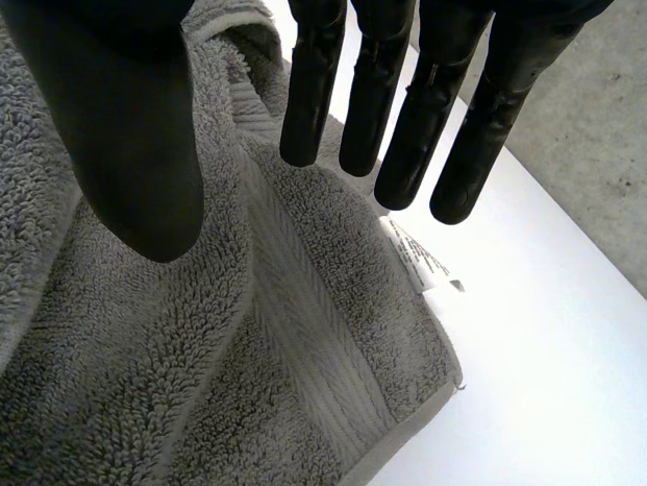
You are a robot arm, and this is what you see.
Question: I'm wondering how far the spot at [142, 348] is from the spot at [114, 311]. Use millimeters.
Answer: Roughly 18 millimeters

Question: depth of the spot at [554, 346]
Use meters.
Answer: Roughly 0.316 meters

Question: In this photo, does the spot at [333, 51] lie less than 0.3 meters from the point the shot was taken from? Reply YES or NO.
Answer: YES

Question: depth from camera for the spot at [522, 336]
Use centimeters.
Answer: Roughly 29.9 centimeters

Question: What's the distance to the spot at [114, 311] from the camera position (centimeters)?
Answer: Roughly 14.5 centimeters

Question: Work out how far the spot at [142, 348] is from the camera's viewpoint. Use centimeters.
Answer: Roughly 14.1 centimeters

